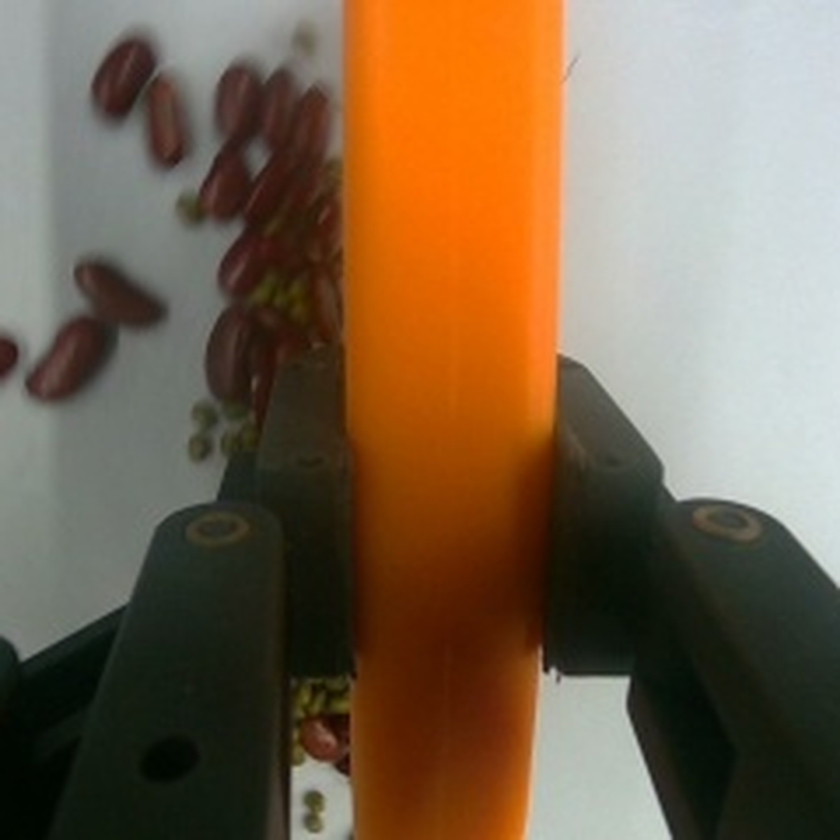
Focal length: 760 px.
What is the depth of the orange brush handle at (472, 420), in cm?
6.6
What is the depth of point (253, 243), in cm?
13.9
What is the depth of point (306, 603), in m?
0.064
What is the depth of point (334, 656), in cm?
6.6
